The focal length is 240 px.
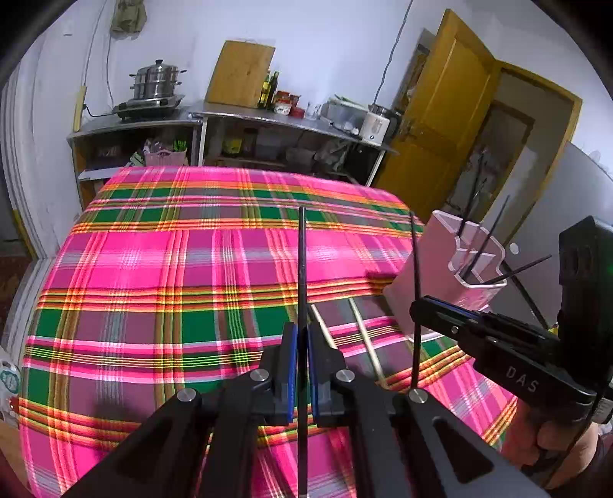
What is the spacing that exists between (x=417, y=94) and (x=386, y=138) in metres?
0.407

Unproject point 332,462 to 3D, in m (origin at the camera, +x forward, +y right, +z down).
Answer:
(0.153, 0.025, 0.170)

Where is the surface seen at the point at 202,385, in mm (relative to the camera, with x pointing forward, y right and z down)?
(174, -89, 103)

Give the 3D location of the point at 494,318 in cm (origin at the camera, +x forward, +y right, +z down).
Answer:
(13.0, 14.3, 3.8)

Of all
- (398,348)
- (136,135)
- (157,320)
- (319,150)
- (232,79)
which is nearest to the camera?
(157,320)

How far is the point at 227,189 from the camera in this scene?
16.26 inches

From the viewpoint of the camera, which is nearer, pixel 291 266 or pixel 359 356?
pixel 359 356

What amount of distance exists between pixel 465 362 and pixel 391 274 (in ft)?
0.612

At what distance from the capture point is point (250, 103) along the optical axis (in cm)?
113.0

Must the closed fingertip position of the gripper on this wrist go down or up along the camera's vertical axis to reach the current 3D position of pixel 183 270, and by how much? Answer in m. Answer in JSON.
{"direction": "up", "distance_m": 0.032}

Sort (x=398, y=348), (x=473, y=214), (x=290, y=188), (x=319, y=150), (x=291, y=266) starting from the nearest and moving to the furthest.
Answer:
(x=398, y=348) → (x=291, y=266) → (x=290, y=188) → (x=319, y=150) → (x=473, y=214)

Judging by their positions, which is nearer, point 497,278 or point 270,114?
point 497,278

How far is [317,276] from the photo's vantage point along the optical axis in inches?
12.15

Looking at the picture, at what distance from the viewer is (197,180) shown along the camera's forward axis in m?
0.412

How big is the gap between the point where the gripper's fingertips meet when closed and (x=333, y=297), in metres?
0.165

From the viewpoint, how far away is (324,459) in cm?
15.3

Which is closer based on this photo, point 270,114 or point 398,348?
point 398,348

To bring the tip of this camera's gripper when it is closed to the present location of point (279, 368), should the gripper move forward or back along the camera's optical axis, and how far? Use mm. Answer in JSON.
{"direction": "back", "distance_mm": 46}

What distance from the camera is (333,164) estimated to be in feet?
5.042

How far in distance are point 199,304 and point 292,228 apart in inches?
7.67

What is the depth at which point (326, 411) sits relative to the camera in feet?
0.218

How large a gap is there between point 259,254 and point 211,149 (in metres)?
1.238

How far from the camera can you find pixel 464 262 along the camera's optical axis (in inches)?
10.03

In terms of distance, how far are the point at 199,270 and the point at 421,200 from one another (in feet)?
6.368

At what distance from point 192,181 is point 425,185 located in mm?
1789

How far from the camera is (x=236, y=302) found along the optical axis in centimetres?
24.8

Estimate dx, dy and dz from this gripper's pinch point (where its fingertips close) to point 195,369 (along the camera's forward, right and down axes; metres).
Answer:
(0.052, -0.097, 0.056)
